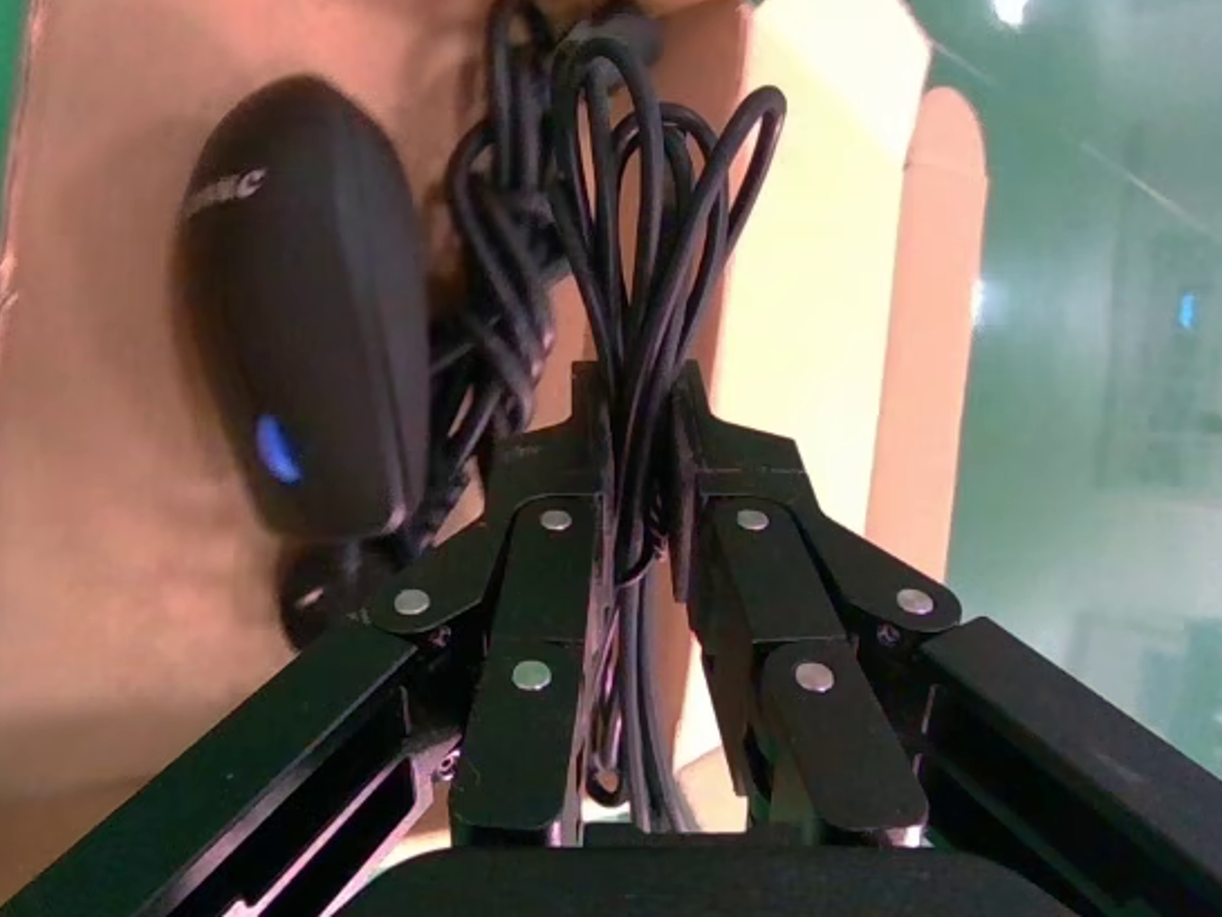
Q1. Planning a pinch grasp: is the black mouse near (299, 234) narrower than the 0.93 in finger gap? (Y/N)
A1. N

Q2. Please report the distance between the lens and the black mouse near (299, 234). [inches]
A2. ~8.0 in

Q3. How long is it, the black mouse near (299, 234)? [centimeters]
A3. ~10.3 cm

